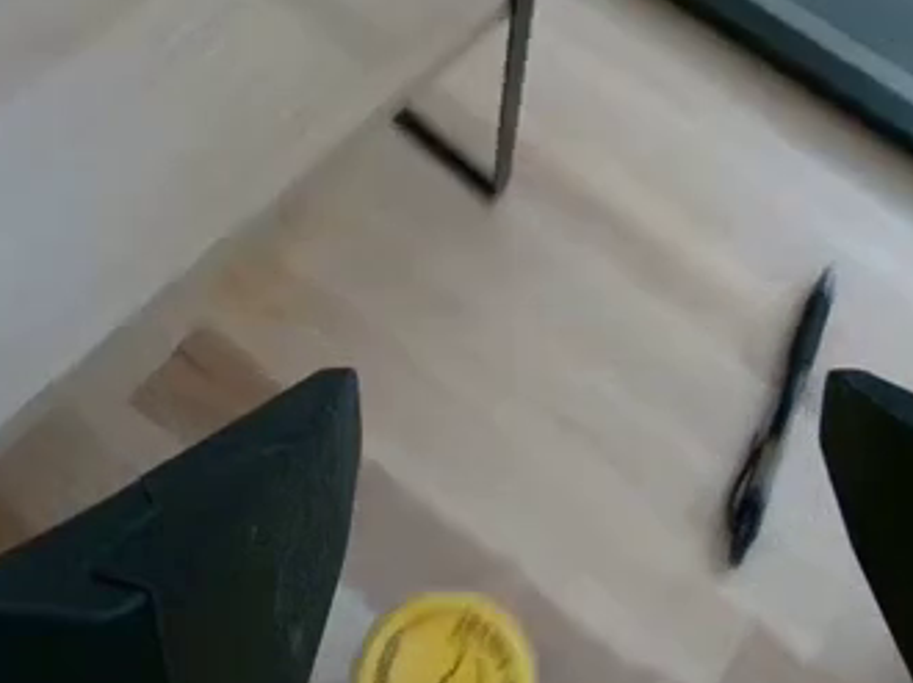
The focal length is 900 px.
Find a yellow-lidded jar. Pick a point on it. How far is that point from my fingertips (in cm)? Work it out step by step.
Where the fingertips would meet: at (600, 405), depth ≈ 10.9 cm
Yellow-lidded jar: at (449, 673), depth ≈ 23.7 cm
Forward = object depth - fingertip depth = 23.7 - 10.9 = 12.8 cm
Right of the fingertips ≈ -2.8 cm
Down from the fingertips ≈ 9.3 cm
Distance = √(forward² + right² + down²) = √(12.8² + (-2.8)² + 9.3²) = 16.1 cm
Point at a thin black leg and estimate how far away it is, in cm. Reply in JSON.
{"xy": [485, 181], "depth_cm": 42.0}
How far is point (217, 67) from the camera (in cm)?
26.2
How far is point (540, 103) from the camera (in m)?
0.439
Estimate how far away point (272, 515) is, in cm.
7.7
